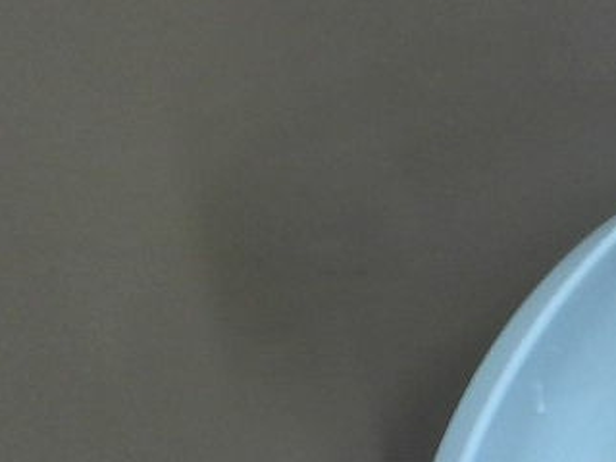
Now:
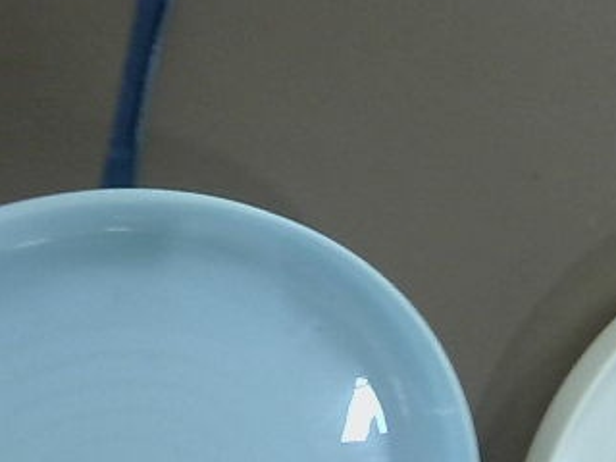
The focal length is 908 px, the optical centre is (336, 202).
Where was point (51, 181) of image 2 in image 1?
out of view
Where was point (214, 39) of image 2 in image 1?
out of view
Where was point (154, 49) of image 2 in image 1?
out of view
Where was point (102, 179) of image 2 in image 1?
out of view
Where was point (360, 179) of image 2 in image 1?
out of view
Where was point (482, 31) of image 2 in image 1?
out of view
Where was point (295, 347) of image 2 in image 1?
out of view
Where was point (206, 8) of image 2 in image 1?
out of view
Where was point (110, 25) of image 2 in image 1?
out of view
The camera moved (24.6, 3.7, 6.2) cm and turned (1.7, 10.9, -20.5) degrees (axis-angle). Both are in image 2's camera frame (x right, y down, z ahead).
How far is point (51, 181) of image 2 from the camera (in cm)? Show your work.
Same point in image 1: out of view, so can't triangulate
Estimated depth ≈ 20.5 cm
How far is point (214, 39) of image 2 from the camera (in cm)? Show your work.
Same point in image 1: out of view, so can't triangulate
Estimated depth ≈ 21.6 cm
